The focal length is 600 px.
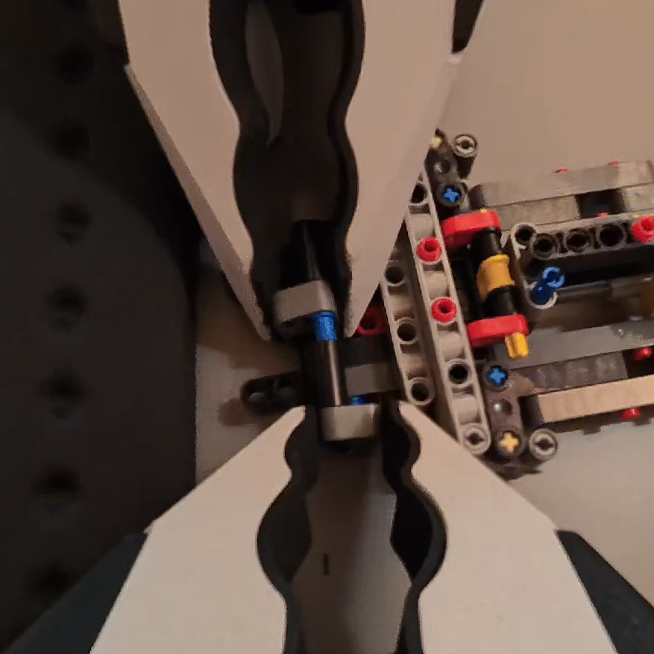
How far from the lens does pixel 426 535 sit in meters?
0.091

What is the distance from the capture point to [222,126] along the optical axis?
0.459 ft

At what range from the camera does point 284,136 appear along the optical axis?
0.196 meters

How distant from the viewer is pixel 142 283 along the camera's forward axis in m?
0.154

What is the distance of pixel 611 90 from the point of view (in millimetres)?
212

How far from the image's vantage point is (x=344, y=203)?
0.145m

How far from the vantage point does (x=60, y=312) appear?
14.9cm

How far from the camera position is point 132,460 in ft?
0.444
